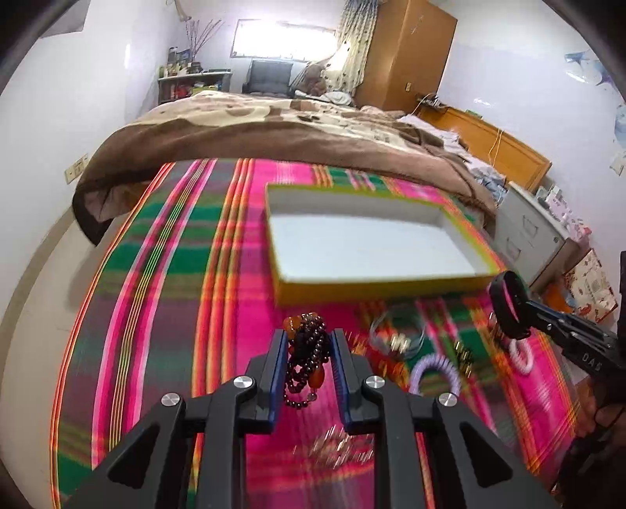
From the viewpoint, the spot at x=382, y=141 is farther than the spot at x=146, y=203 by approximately seventy-six centimetres.
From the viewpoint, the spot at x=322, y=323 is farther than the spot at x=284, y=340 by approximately two centimetres.
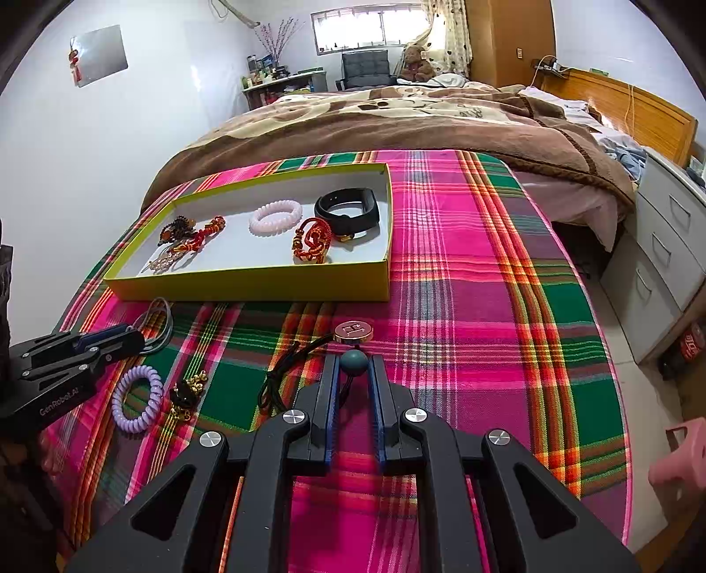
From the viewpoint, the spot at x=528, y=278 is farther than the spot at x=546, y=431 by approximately seven centimetres.
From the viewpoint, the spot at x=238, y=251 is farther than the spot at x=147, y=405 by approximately nine centimetres.
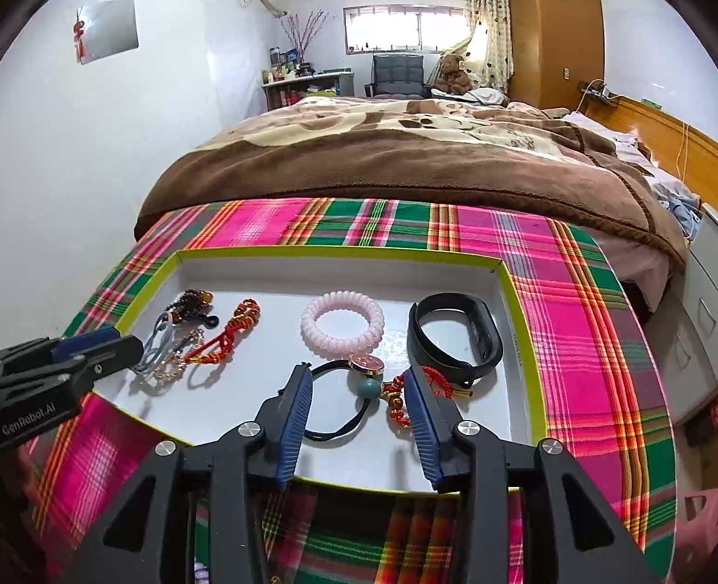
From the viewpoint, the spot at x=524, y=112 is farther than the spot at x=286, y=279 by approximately eighty centimetres.
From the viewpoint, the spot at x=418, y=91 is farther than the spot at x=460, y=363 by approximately one hundred eighty-four centimetres.
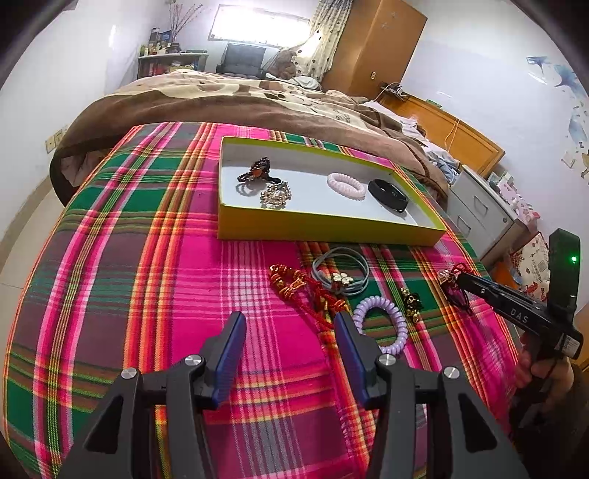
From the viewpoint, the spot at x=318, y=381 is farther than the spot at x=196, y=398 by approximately six centimetres.
